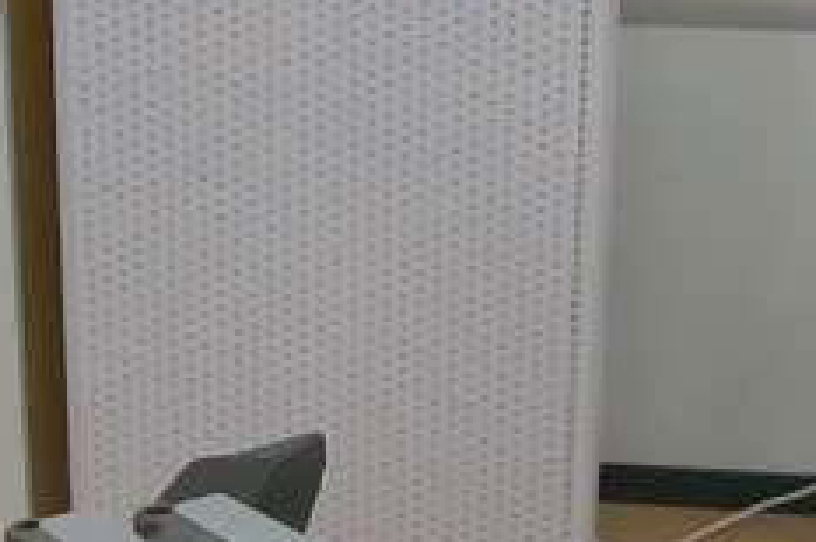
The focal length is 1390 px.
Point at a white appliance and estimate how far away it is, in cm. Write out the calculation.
Location: (334, 127)
Endpoints: (58, 124), (611, 132)
Size in pixels = √((611 − 58)² + (132 − 124)²) = 553 px
Physical size ≈ 54.7 cm
Depth = focal length × physical size ÷ size in pixels = 1390 × 54.7 ÷ 553 = 137.5 cm
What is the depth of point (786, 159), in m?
1.852
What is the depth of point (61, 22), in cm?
134.1
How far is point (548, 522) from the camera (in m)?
1.419
